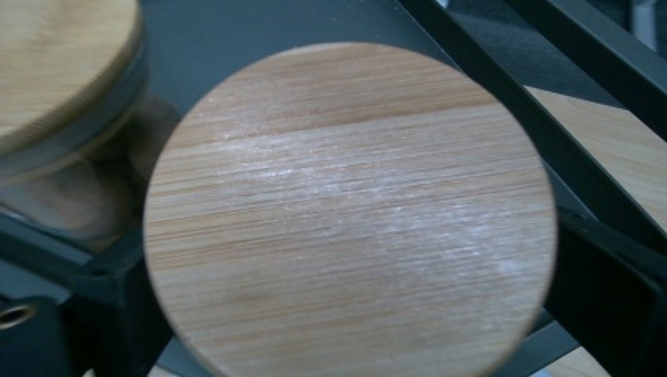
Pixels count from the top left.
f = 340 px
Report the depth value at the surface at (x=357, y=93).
Approximately 0.067 metres
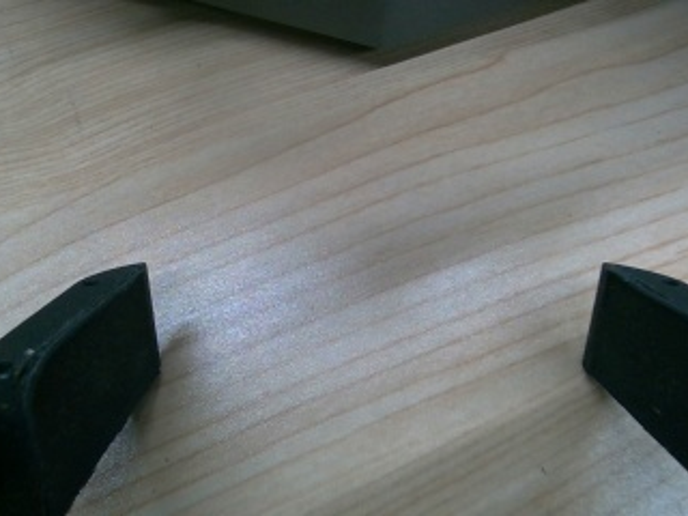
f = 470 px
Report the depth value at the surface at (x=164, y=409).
Approximately 0.113 metres
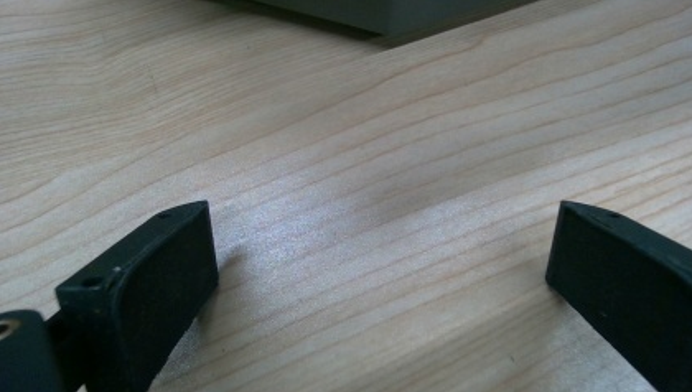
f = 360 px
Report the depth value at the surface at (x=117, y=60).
Approximately 0.170 metres
